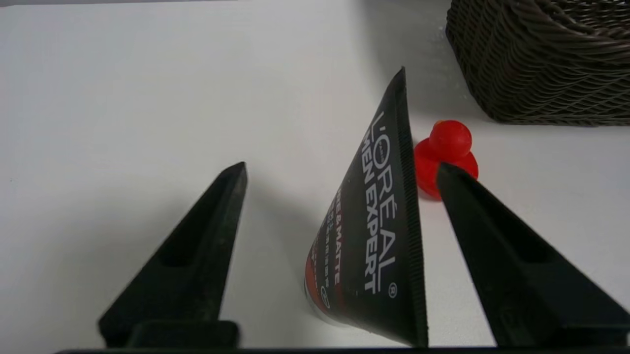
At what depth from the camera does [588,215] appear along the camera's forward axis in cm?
22.9

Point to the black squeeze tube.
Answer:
(378,235)

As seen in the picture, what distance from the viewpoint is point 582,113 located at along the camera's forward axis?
243mm

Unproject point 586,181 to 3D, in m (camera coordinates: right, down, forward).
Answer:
(0.212, 0.005, 0.243)

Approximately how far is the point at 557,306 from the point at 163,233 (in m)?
0.206

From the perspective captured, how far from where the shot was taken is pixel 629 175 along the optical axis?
0.247 m

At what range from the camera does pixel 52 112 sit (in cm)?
25.3

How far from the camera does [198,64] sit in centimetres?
28.8

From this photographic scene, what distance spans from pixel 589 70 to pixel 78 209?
1.104ft

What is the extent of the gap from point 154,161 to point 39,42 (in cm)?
18.9

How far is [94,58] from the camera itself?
286 mm

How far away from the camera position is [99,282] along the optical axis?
192 millimetres

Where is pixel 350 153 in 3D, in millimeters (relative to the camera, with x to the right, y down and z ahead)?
(30, -16, 246)

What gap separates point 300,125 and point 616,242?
0.791ft

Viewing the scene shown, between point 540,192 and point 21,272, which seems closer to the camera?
point 21,272

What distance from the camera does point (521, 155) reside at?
251mm

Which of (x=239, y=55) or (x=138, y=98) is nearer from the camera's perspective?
(x=138, y=98)

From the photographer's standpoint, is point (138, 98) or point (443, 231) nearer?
point (443, 231)
